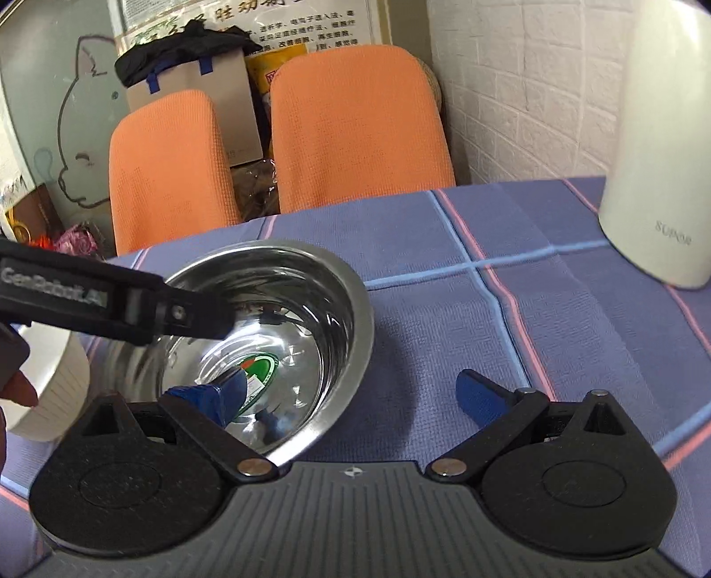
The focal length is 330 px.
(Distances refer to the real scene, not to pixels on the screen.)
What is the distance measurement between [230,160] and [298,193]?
0.372 meters

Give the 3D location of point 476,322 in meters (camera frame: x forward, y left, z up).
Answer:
(0.177, -0.068, -0.018)

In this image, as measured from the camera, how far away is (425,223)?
10.06 inches

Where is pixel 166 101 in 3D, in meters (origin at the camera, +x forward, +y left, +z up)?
(0.565, 0.423, 0.420)

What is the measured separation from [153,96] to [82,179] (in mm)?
689

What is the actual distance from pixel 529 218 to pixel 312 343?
0.203 m

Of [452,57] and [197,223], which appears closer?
[197,223]

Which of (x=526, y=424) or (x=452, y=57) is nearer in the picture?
(x=526, y=424)

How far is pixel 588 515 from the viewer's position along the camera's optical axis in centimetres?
3.5

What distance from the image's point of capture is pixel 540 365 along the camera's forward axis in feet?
0.488

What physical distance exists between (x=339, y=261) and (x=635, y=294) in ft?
0.653

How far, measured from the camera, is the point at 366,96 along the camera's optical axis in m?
0.613

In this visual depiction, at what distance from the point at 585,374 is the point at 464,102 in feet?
2.769

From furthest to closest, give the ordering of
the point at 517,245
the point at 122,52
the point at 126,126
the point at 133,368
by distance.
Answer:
the point at 122,52 > the point at 126,126 > the point at 517,245 > the point at 133,368

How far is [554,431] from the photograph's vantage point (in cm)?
7.7

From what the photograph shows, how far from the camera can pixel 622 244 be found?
0.634ft

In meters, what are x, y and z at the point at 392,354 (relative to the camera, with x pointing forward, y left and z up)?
(0.170, -0.019, -0.034)

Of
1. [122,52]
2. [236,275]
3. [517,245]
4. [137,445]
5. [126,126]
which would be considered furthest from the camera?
[122,52]

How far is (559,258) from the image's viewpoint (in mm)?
204

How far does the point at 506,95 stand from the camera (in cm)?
53.6

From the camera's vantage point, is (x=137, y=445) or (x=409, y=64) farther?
(x=409, y=64)

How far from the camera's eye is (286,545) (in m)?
0.036

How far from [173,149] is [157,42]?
524mm
